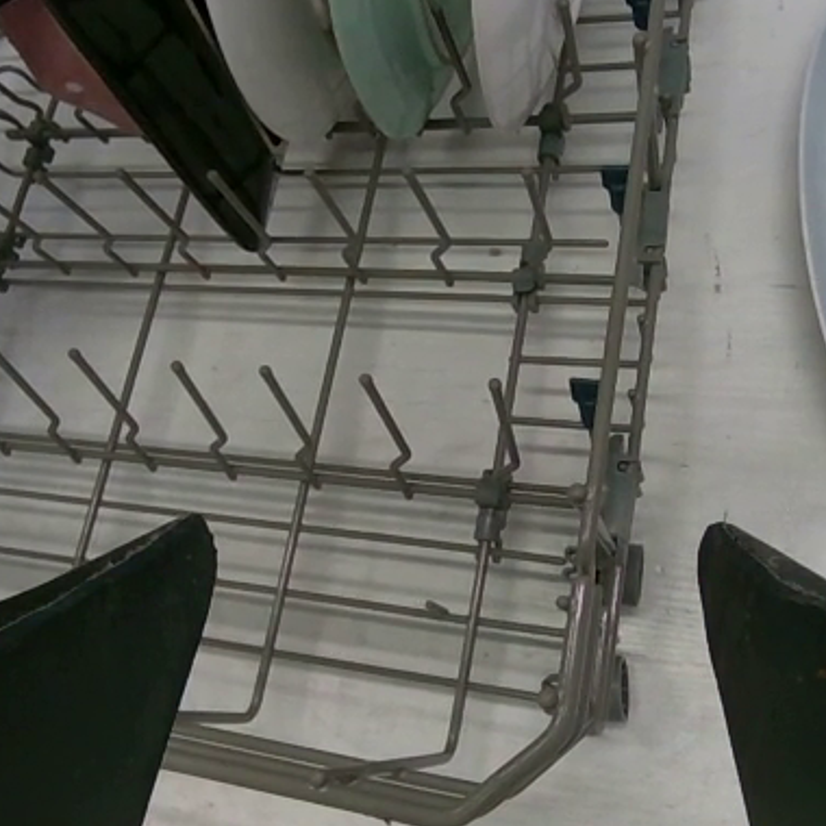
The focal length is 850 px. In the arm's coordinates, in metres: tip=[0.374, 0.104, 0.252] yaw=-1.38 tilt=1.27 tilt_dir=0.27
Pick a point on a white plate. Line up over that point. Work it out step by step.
White plate: at (279, 48)
Spot straight below the gripper: (554, 633)
Offset right in the image ≈ -0.103 m
Offset up in the image ≈ 0.229 m
Image right, in the arm's axes = (cos(yaw), sin(yaw)) = (cos(-1.38), sin(-1.38)) = (0.190, -0.982)
Image up, in the arm's axes = (-sin(yaw), cos(yaw)) = (0.982, 0.190)
Move = offset right × image right + offset up × image up = -0.103 × (0.190, -0.982) + 0.229 × (0.982, 0.190) = (0.205, 0.145) m
New position = tip + move = (0.374, 0.104) + (0.205, 0.145) = (0.579, 0.249) m
Distance to move = √(0.205² + 0.145²) = 0.251 m
Lined up before the move (within 0.02 m)? 0.251 ≥ 0.02, so no
